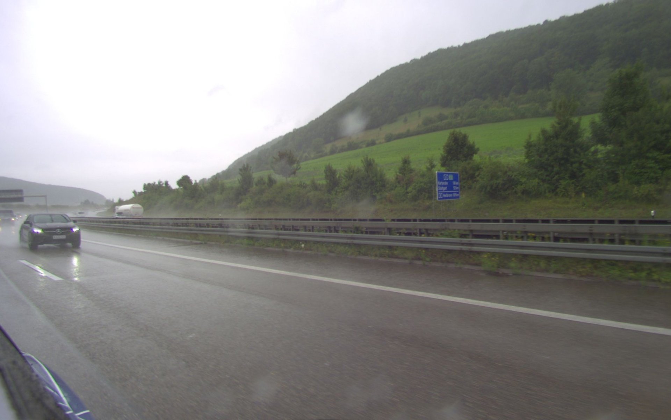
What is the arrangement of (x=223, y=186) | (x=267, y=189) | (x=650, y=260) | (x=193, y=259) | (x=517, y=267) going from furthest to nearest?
1. (x=223, y=186)
2. (x=267, y=189)
3. (x=193, y=259)
4. (x=517, y=267)
5. (x=650, y=260)

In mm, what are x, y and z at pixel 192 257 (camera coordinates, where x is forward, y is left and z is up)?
(12423, 4922, -1684)

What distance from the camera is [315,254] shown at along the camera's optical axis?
1297 centimetres

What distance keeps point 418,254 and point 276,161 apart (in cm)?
5494

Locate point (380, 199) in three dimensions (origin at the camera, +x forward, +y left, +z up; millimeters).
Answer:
(41234, -5983, 1061)

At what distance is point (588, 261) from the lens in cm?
765

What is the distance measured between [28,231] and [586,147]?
38338 millimetres

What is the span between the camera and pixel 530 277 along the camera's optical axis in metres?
8.21

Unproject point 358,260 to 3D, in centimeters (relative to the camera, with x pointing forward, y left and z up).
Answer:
(1168, -93, -169)

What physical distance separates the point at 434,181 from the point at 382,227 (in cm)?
2783

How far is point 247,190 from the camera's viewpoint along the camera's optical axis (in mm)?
64796

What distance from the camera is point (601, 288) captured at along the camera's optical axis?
7400mm

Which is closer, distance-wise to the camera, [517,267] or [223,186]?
[517,267]

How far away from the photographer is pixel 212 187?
76.2 meters

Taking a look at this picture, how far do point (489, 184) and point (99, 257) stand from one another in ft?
98.0

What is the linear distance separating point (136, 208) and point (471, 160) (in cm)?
5945

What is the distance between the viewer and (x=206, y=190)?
76628 millimetres

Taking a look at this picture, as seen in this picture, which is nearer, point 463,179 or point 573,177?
point 573,177

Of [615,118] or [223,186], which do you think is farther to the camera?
[223,186]

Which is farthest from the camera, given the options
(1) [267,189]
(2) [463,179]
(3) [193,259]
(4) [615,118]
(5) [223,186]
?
(5) [223,186]

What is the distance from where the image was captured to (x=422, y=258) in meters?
10.3

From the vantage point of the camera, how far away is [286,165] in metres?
60.4

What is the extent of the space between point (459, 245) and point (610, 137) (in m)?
26.2
